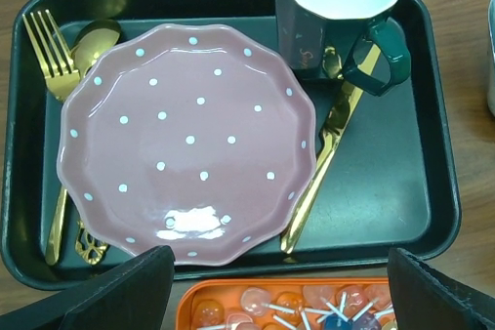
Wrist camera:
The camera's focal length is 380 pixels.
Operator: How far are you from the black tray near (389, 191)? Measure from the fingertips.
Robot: 0.19 meters
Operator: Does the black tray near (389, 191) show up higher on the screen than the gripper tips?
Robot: yes
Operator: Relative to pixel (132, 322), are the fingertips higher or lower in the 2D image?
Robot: higher
